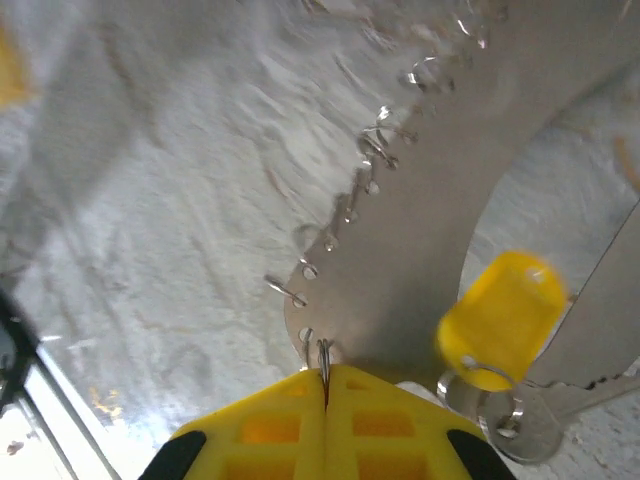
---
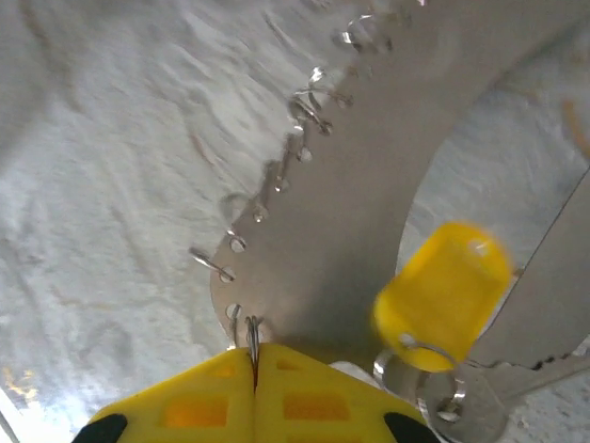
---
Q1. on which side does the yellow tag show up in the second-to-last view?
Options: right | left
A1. right

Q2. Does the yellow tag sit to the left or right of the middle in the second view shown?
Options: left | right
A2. right

